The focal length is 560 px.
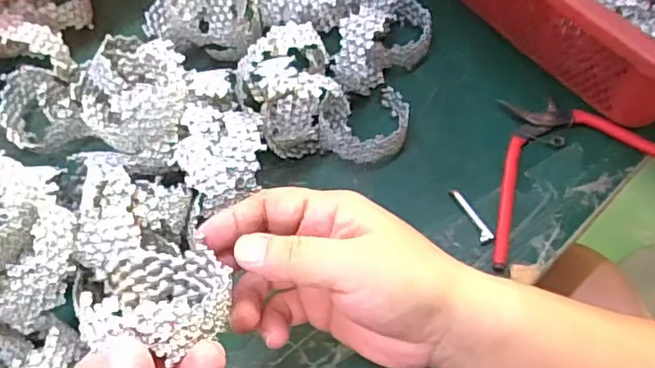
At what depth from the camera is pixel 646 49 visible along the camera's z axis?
0.313m

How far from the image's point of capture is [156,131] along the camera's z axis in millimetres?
343

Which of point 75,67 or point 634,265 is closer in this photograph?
point 75,67

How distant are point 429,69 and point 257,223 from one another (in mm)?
230

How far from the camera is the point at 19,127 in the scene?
0.421 meters

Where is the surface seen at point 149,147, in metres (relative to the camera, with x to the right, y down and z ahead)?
(-0.110, -0.023, 0.349)

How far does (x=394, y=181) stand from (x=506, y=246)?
0.283 feet

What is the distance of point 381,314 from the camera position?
0.234 m

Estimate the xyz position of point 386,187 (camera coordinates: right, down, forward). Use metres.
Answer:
(0.041, 0.003, 0.387)

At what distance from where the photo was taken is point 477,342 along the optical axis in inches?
9.75

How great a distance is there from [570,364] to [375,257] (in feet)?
0.322

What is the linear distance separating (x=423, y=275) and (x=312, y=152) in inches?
7.46

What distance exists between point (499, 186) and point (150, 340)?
0.256 metres

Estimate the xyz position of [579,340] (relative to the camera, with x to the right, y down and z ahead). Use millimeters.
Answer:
(110, 69, 247)

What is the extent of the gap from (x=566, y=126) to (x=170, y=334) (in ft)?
1.022

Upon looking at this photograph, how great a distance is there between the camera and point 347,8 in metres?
0.419

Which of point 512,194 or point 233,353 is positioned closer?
point 233,353

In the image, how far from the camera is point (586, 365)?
24.4 cm

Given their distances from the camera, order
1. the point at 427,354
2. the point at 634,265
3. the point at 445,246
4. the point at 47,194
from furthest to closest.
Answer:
1. the point at 634,265
2. the point at 445,246
3. the point at 47,194
4. the point at 427,354

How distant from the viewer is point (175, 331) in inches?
8.30

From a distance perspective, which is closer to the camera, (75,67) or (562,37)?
(562,37)

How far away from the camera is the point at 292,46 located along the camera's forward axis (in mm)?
385

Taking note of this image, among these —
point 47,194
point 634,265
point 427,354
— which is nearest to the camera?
point 427,354
